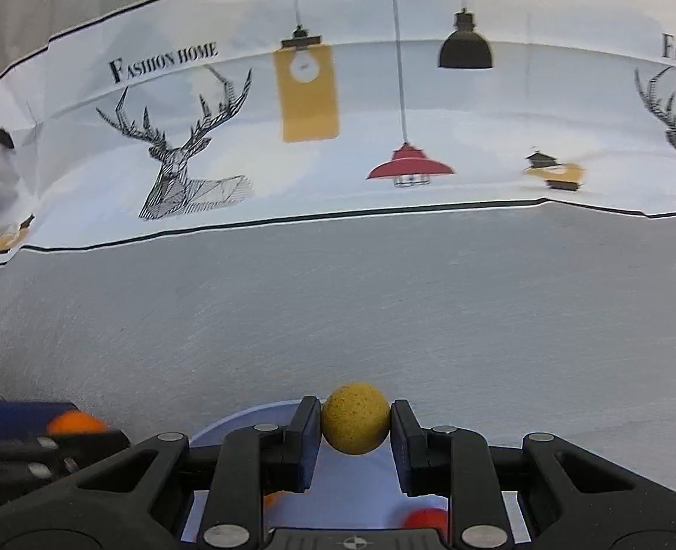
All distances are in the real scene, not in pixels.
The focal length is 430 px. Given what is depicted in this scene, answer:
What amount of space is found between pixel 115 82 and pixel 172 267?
0.253 meters

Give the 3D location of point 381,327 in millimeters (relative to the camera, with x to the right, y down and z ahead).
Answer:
(30, 36, 299)

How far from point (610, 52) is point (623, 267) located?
256 millimetres

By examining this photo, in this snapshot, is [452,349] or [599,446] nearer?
[599,446]

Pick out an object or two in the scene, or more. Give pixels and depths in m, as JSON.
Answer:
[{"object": "small yellow fruit", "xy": [355, 419], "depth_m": 0.130}]

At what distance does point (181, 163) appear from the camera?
46.2 centimetres

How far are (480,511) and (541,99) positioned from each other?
1.528 ft

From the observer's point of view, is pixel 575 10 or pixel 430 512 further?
pixel 575 10

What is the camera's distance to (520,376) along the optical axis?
261 millimetres

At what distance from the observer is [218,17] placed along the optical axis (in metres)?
0.393

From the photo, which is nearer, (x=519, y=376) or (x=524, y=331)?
(x=519, y=376)

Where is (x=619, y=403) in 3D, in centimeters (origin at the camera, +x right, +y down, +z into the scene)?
(18.4, 8.1, 23.5)

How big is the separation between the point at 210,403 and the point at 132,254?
185 millimetres

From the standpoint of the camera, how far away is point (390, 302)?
0.312 m

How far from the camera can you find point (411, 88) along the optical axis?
1.410 feet

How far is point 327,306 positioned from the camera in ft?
1.040

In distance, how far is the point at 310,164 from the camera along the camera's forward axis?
433 millimetres

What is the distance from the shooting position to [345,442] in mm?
130
